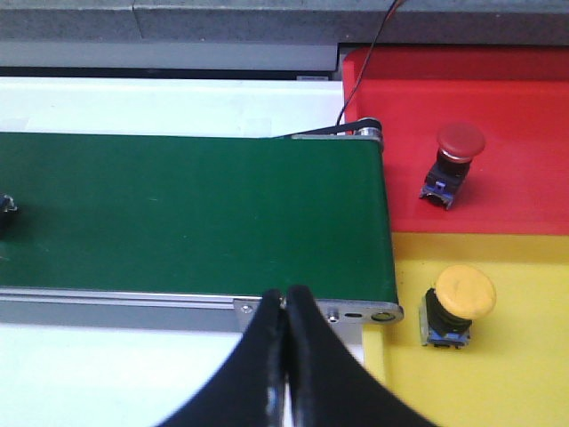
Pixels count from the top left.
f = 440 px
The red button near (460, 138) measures 4 cm across.
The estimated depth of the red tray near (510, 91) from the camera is 51 cm.
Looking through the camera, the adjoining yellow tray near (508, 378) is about 32 cm away.
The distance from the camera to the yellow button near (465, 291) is 29 cm.
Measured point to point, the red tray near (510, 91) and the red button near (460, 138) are 20 cm apart.
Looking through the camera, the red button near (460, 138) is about 36 cm away.
